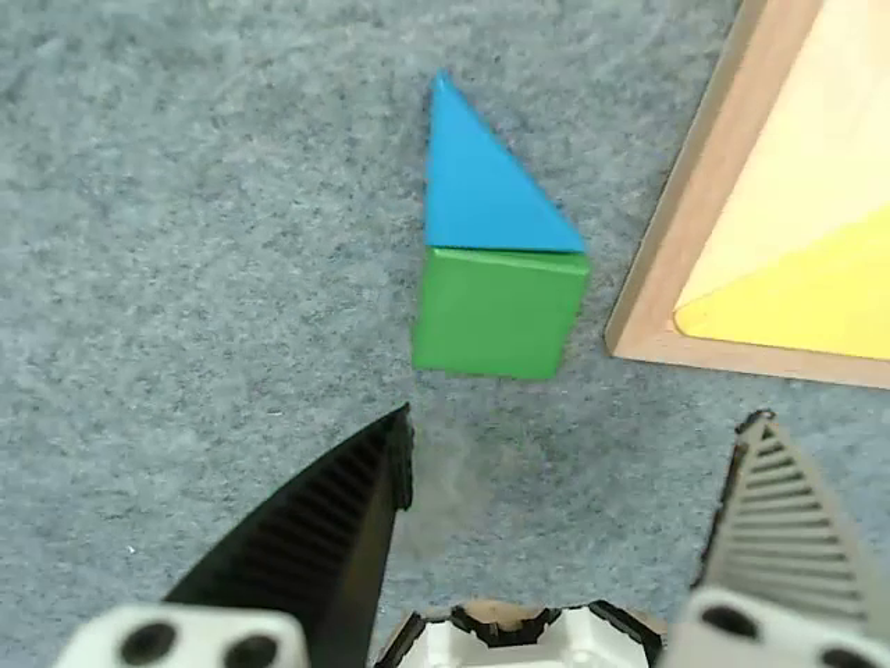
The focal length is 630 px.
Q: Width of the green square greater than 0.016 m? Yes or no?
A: Yes
